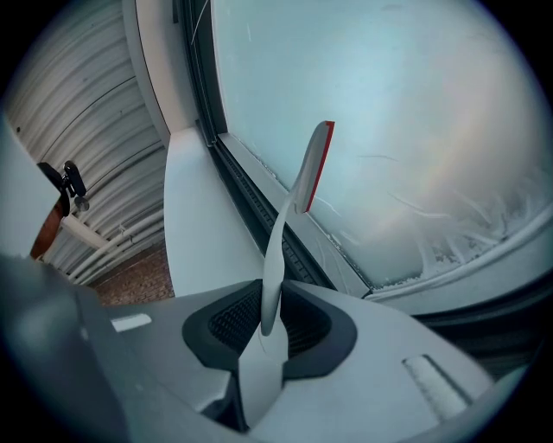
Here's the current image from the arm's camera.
distance from camera to the surface at (321, 268) - 206 mm.
farther-by the surface at (270, 185) vs the surface at (377, 176) - 215 mm.
the surface at (306, 250) depth - 223 mm.
